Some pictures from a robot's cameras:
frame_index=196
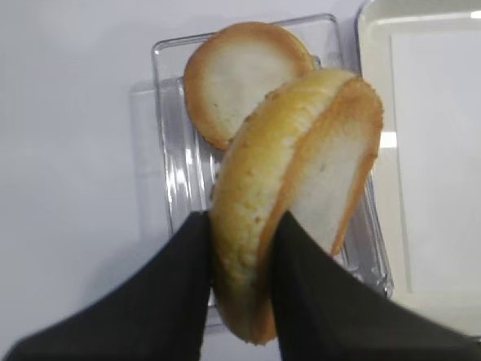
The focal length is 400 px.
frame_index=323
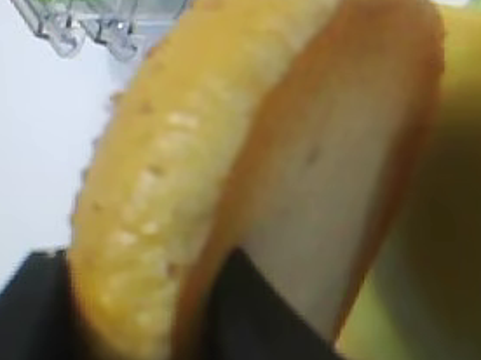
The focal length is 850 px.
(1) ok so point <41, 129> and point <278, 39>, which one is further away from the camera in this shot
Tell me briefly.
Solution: I think point <41, 129>.
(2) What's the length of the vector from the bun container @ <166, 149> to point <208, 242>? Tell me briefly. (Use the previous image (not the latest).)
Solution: roughly 229mm
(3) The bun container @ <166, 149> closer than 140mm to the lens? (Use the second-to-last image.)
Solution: No.
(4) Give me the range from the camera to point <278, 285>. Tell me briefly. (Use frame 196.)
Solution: Somewhere near 103mm.
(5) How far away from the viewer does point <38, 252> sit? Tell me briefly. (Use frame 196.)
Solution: Maybe 326mm.
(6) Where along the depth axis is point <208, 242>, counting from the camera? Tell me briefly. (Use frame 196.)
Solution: I'd estimate 109mm.
